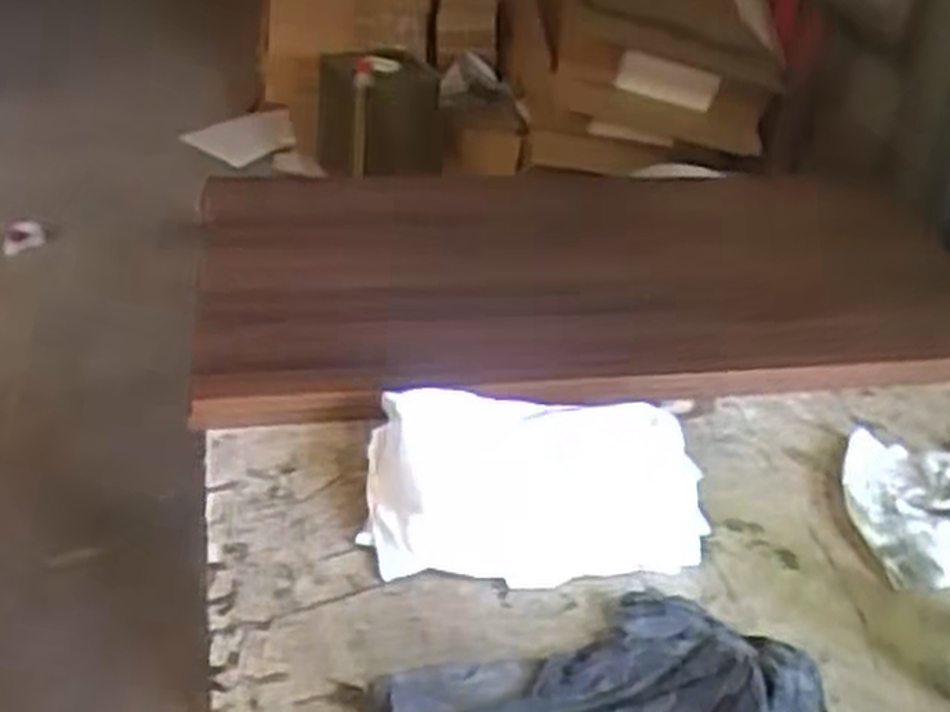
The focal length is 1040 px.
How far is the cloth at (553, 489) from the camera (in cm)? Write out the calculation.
Edges: (365, 482), (700, 504)
Physical span ≈ 24.3 cm
Span in the image = √((700 − 365)² + (504 − 482)²) = 336 px
Distance from the camera = focal length × physical span / span in the image = 1040 × 24.3 / 336 = 75.2 cm
